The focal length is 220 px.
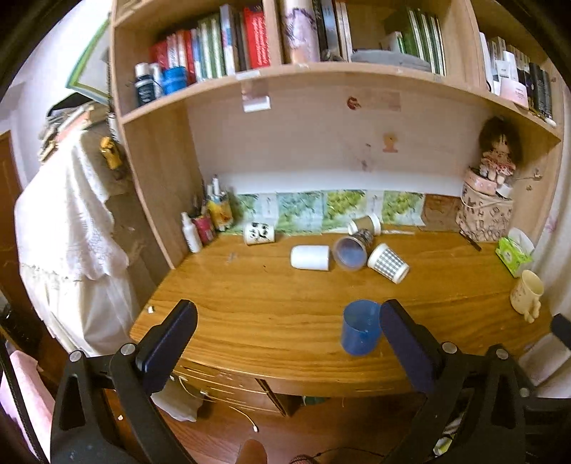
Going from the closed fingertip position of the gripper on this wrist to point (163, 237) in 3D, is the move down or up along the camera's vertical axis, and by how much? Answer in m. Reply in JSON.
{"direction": "up", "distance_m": 0.039}

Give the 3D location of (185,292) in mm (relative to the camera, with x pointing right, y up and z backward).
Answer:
(-256, -137, -510)

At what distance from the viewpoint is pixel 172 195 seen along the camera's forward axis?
0.569 metres

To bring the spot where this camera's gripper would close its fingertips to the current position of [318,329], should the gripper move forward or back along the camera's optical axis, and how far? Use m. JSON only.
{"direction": "forward", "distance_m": 0.263}

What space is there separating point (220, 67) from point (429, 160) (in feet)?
2.122

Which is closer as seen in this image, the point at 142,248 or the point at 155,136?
the point at 155,136

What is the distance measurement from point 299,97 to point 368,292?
0.546m

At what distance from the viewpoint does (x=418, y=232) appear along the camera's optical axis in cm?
61.3

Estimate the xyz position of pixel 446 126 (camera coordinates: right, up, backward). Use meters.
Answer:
(0.498, 0.347, -0.479)

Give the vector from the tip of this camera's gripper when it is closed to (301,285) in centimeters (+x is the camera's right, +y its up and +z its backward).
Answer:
(3.6, -7.3, -36.4)

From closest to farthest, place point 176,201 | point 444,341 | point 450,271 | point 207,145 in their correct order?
1. point 444,341
2. point 450,271
3. point 176,201
4. point 207,145

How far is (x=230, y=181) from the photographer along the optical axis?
71.9 centimetres

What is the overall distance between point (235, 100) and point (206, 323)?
61.5 centimetres

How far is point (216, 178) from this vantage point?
65.6 centimetres

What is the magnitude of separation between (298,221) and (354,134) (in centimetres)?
33.8

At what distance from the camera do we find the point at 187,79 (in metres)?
0.401

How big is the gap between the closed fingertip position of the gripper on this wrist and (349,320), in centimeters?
21.1

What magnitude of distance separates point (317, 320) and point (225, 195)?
0.484 metres

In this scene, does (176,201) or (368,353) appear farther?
(176,201)

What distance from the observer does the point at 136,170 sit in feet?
1.385

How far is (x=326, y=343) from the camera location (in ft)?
1.204

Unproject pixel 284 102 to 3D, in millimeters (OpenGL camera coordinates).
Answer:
(-3, 391, -547)

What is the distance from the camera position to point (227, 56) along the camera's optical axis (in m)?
0.354

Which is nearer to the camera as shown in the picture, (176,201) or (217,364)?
(217,364)

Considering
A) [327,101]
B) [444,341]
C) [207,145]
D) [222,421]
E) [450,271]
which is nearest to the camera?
[444,341]

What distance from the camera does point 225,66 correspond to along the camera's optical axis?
0.371 meters

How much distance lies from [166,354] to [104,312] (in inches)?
22.73
